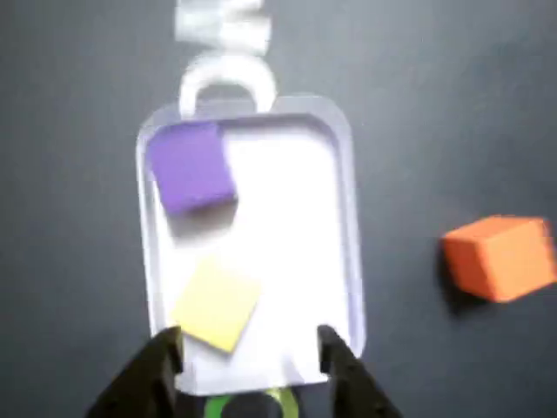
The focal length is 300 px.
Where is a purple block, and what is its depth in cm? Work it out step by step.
Position in the image: (190, 166)
Edges: (154, 176), (224, 157)
Span in pixels = sqrt((224 - 154)^2 + (176 - 157)^2) = 73 px
Real span: about 2.2 cm
Depth = focal length * real span / span in pixels = 300 * 2.2 / 73 = 9.0 cm
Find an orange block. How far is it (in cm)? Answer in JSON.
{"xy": [499, 259], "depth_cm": 10.1}
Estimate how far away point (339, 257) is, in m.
0.119
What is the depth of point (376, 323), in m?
0.122
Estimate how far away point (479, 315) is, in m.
0.126
